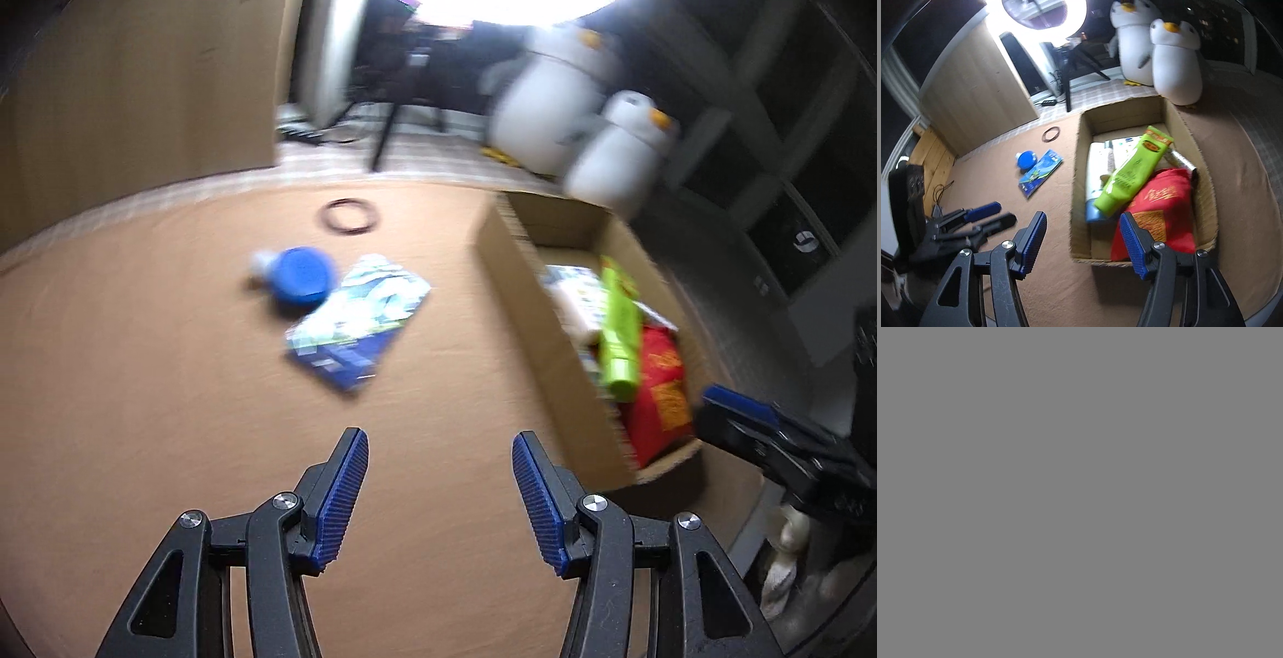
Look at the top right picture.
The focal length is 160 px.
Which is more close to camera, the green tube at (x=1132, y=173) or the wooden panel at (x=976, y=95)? the green tube
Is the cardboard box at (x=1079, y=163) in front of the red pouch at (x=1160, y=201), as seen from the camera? no
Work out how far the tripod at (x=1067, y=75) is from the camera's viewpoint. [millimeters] around 365 millimeters
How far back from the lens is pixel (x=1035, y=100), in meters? around 0.537 meters
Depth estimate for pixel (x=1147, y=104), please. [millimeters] around 250 millimeters
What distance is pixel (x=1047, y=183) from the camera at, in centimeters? around 30.7 centimeters
